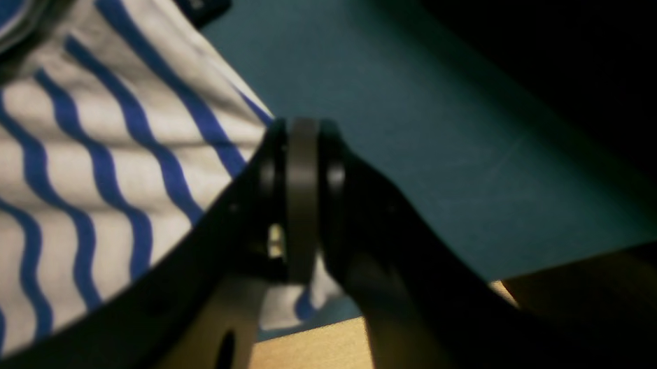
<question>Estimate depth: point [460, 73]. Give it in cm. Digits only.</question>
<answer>11.1</answer>
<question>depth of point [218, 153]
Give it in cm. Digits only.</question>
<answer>11.3</answer>
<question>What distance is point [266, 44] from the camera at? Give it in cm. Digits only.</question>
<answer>10.7</answer>
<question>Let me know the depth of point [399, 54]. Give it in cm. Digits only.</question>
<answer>10.9</answer>
